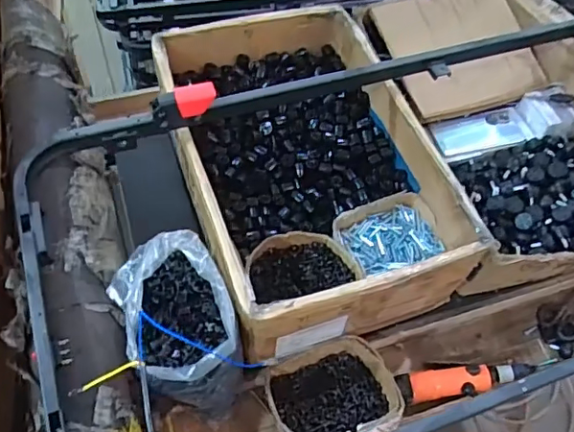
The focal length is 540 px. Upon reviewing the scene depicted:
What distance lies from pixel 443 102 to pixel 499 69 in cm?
14.3

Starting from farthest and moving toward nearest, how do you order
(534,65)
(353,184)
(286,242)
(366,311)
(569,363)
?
1. (534,65)
2. (353,184)
3. (286,242)
4. (366,311)
5. (569,363)

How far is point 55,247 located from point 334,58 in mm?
621

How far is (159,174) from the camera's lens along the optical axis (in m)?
0.986

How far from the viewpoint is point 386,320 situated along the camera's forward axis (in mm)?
780

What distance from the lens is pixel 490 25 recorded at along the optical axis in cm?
101.8

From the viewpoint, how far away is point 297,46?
3.286 feet

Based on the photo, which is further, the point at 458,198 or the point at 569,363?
the point at 458,198

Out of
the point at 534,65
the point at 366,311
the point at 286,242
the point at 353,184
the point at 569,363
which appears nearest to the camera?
the point at 569,363

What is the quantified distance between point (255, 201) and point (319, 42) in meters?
0.340

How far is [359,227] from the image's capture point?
33.83 inches

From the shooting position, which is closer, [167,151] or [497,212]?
[497,212]

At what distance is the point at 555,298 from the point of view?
35.99 inches

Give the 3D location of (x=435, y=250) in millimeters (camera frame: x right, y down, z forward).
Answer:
(227, 52, 830)

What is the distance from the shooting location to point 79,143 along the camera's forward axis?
701mm

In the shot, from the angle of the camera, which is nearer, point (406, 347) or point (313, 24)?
point (406, 347)

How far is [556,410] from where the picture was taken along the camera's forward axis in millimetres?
1479

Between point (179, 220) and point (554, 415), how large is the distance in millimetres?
1170

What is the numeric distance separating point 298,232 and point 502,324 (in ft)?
1.237

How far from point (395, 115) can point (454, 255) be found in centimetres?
27.6

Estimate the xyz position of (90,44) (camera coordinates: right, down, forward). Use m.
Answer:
(-0.730, -0.635, 2.008)

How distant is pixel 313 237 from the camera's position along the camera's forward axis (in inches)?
32.02

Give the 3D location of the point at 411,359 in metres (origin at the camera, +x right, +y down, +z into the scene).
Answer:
(0.198, 0.228, 0.868)
